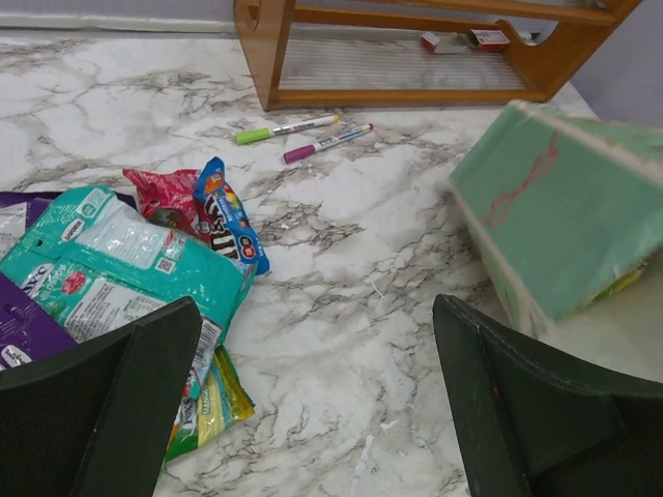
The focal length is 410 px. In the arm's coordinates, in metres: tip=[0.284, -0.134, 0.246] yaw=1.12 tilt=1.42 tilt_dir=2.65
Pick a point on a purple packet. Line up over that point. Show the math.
Purple packet: pixel (31, 337)
Where the gripper would land: (252, 412)
Gap right in the picture ≈ -0.147 m
Gap up in the picture ≈ 0.023 m
Picture right, in the arm's axes = (cos(yaw), sin(yaw)) = (cos(1.12), sin(1.12)) = (0.436, 0.900)
Picture up, in the arm's axes = (-sin(yaw), cos(yaw)) = (-0.900, 0.436)
Move = gap right * picture right + gap up * picture up = -0.147 * (0.436, 0.900) + 0.023 * (-0.900, 0.436) = (-0.085, -0.122) m
New position = tip + move = (0.284, -0.134) + (-0.085, -0.122) = (0.199, -0.256) m
Length of the move = sqrt((-0.085)^2 + (-0.122)^2) = 0.149 m
Lined up before moving (within 0.02 m)? 0.149 >= 0.02, so no
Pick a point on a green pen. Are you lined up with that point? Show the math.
Green pen: pixel (247, 137)
Where the gripper would land: (252, 412)
Gap right in the picture ≈ -0.036 m
Gap up in the picture ≈ 0.296 m
Picture right, in the arm's axes = (cos(yaw), sin(yaw)) = (cos(1.12), sin(1.12)) = (0.436, 0.900)
Picture up, in the arm's axes = (-sin(yaw), cos(yaw)) = (-0.900, 0.436)
Move = gap right * picture right + gap up * picture up = -0.036 * (0.436, 0.900) + 0.296 * (-0.900, 0.436) = (-0.282, 0.097) m
New position = tip + move = (0.284, -0.134) + (-0.282, 0.097) = (0.002, -0.037) m
Length of the move = sqrt((-0.282)^2 + 0.097^2) = 0.298 m
Lined up (within 0.02 m)? 0.298 >= 0.02, so no
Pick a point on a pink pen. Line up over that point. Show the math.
Pink pen: pixel (303, 152)
Where the gripper would land: (252, 412)
Gap right in the picture ≈ 0.030 m
Gap up in the picture ≈ 0.289 m
Picture right, in the arm's axes = (cos(yaw), sin(yaw)) = (cos(1.12), sin(1.12)) = (0.436, 0.900)
Picture up, in the arm's axes = (-sin(yaw), cos(yaw)) = (-0.900, 0.436)
Move = gap right * picture right + gap up * picture up = 0.030 * (0.436, 0.900) + 0.289 * (-0.900, 0.436) = (-0.247, 0.153) m
New position = tip + move = (0.284, -0.134) + (-0.247, 0.153) = (0.037, 0.019) m
Length of the move = sqrt((-0.247)^2 + 0.153^2) = 0.291 m
Lined up before moving (within 0.02 m)? 0.291 >= 0.02, so no
